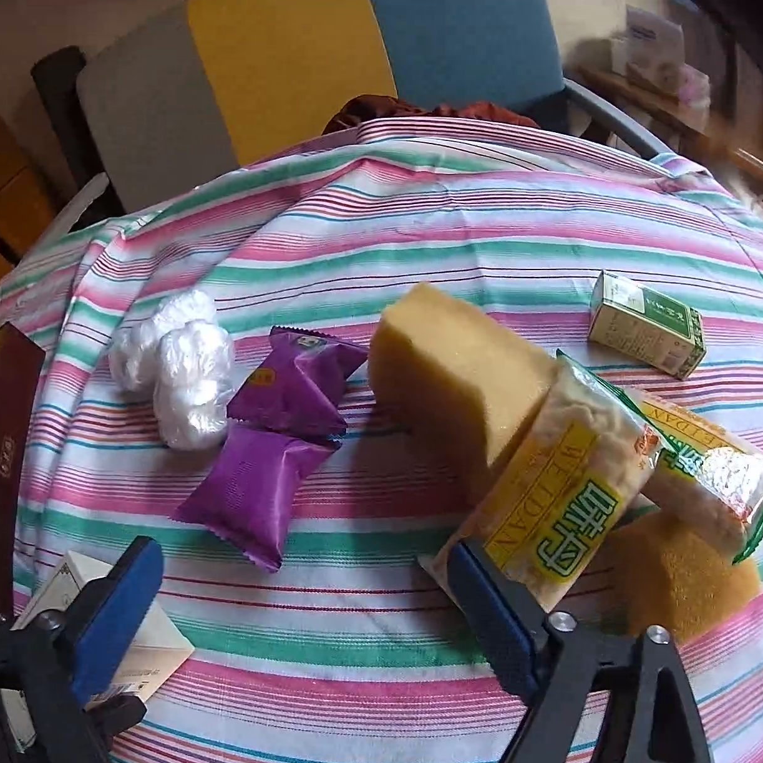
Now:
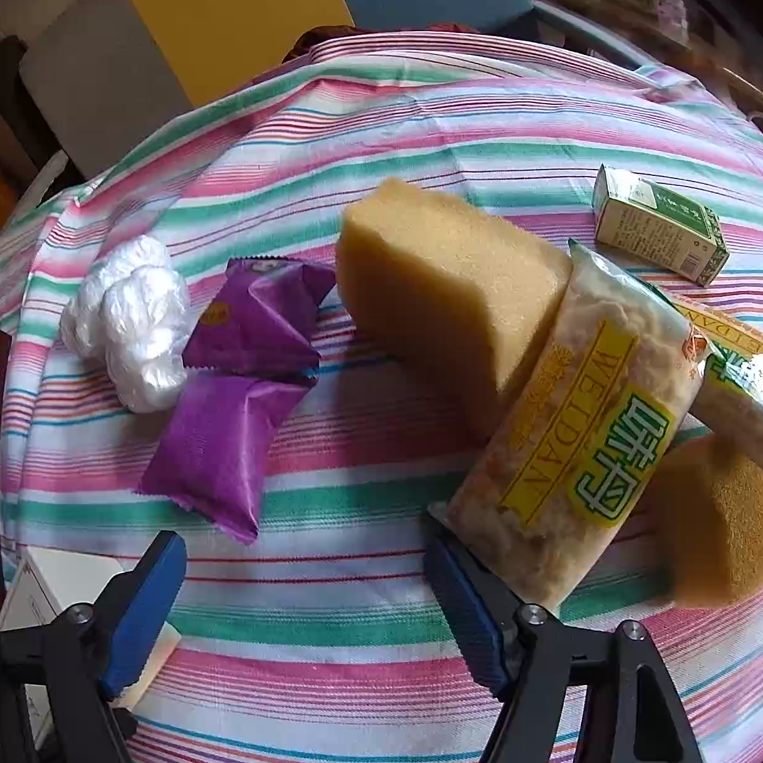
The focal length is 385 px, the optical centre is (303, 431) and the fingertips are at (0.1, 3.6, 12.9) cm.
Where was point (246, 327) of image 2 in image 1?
[288, 393]
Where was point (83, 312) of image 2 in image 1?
[135, 350]
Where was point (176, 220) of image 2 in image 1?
[223, 277]
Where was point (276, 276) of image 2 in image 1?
[316, 352]
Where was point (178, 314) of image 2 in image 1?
[224, 369]
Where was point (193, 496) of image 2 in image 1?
[228, 528]
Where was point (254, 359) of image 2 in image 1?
[291, 420]
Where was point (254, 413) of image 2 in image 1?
[288, 466]
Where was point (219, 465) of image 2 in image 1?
[254, 504]
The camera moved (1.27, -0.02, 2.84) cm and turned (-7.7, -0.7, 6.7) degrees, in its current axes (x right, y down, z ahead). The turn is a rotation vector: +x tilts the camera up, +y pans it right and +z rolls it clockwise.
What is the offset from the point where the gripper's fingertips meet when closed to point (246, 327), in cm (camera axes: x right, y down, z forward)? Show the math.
Match in image 1: (288, 393)
Lens distortion: small
Without the rotation = (288, 393) rotated by (7.7, 0.7, -6.7) degrees = (285, 342)
Shift in x = 285 − 246 = 39 px
Pixels from centre = 285 − 303 = -18 px
Depth = (focal length × move right − pixels from centre × move ahead) ÷ shift = (385 × 1.27 − (-18) × 2.84) ÷ 39 = (488.95 − (-51.12)) ÷ 39 = 540.07 ÷ 39 = 13.8 cm
Right of the camera ≈ -2.1 cm
Down from the camera ≈ -3.9 cm
From the fingertips = (right, down, depth) − fingertips = (-2.1, -3.9, 13.8) − (0.1, 3.6, 12.9) = (-2.2, -7.5, 0.9) cm
Between the fingers? no
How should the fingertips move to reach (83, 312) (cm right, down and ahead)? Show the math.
Match in image 1: (135, 350)
Lens distortion: too large to triangulate
Depth by eye ≈ 16.4 cm
Right of the camera ≈ -11.1 cm
Down from the camera ≈ -6.0 cm
From the fingertips = (right, down, depth) − fingertips = (-11.1, -6.0, 16.4) − (0.1, 3.6, 12.9) = (-11.2, -9.6, 3.5) cm
Between the fingers? no
